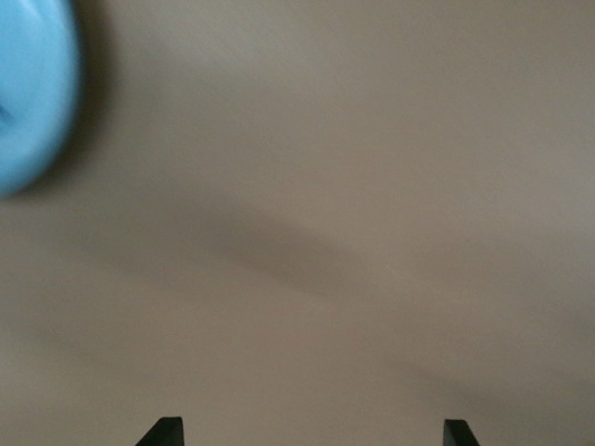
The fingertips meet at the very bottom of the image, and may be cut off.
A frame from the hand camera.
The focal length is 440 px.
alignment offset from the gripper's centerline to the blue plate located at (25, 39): left by 19 centimetres; up by 20 centimetres
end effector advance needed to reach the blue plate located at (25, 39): 13 centimetres
